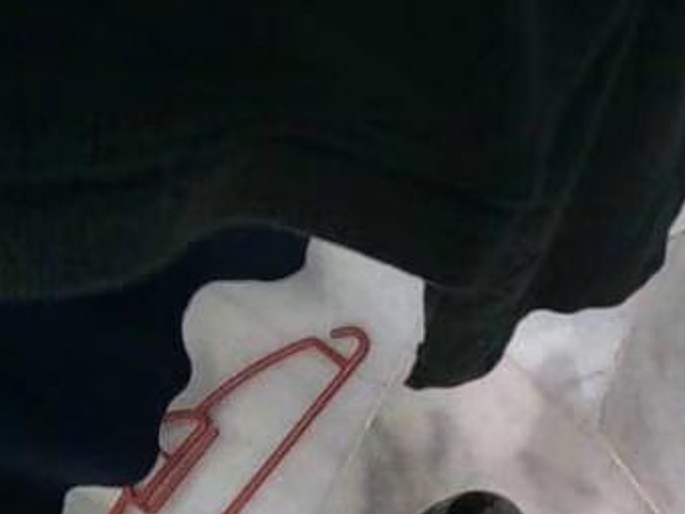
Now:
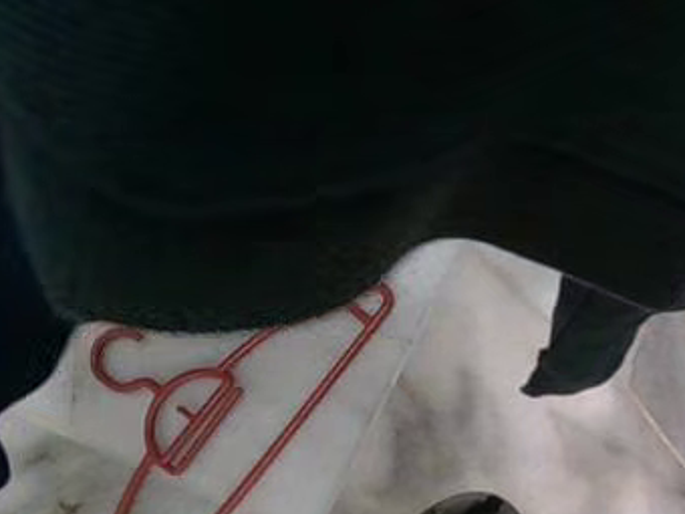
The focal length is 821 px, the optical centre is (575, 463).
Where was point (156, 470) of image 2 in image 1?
[131, 510]
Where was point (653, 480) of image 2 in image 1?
out of view
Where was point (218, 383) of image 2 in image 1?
[195, 425]
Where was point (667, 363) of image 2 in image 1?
[635, 406]
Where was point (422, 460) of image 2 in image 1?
[394, 500]
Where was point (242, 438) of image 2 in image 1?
[218, 478]
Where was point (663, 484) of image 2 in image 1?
out of view
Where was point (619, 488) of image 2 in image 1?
out of view
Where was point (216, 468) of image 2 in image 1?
[191, 508]
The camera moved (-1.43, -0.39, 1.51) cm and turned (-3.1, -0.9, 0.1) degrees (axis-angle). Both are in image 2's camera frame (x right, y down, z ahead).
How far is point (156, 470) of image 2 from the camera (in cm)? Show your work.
Match in image 1: (131, 510)
Lens distortion: small
With the camera's turn undone = (131, 510) rotated by (3.1, 0.9, -0.1) degrees = (148, 466)
Disparity in x = 148 − 156 = -8 px, too small to triangulate
Depth by eye ≈ 66.2 cm
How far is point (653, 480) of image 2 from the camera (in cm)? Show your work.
Match in image 1: out of view, so can't triangulate
Depth by eye ≈ 65.7 cm
